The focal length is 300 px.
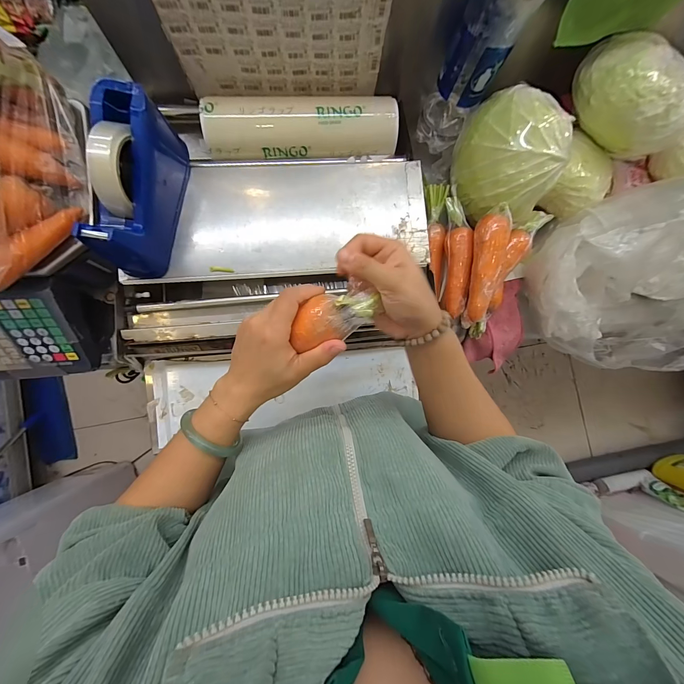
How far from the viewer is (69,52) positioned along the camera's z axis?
3.423 ft

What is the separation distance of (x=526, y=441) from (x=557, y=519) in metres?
0.097

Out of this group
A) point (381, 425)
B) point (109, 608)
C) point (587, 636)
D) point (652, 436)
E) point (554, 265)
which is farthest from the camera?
point (652, 436)

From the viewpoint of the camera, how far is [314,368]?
0.281m

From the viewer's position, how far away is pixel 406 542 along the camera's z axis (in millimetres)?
216

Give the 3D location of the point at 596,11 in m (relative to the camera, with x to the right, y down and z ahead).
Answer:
(0.354, -0.459, 0.416)

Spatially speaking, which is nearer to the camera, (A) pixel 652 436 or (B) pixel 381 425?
(B) pixel 381 425

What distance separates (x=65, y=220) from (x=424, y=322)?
18.79 inches

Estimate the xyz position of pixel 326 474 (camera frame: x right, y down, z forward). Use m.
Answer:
(-0.013, 0.112, 0.253)

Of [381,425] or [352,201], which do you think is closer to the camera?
[381,425]

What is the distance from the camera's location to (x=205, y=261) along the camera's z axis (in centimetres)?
44.0

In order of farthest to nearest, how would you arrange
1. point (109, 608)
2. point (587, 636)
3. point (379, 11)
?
point (379, 11) → point (109, 608) → point (587, 636)

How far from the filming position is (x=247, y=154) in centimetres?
49.3

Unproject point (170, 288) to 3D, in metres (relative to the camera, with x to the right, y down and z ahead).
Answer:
(-0.307, -0.096, 0.536)

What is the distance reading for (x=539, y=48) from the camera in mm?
522

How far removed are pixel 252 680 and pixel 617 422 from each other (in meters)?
1.844

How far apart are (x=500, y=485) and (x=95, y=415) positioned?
62.65 inches

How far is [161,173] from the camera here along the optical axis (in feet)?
1.298

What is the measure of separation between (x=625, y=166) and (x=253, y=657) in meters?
0.905

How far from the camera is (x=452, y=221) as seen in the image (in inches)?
19.56

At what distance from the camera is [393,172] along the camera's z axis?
47.7 centimetres

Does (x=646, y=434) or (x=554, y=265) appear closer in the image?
(x=554, y=265)

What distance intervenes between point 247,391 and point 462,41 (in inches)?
21.60
